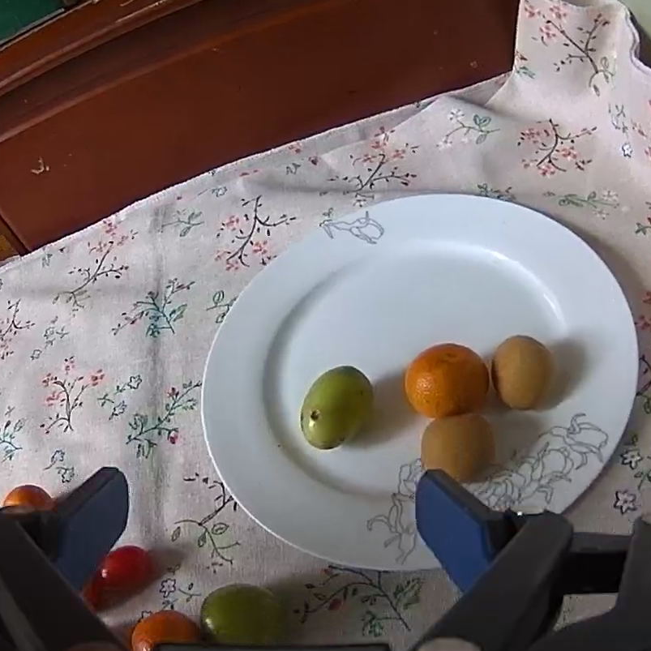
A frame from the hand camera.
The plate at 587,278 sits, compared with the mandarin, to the right in the photo.
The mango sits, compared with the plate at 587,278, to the left in the photo.
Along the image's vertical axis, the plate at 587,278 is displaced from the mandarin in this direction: up.
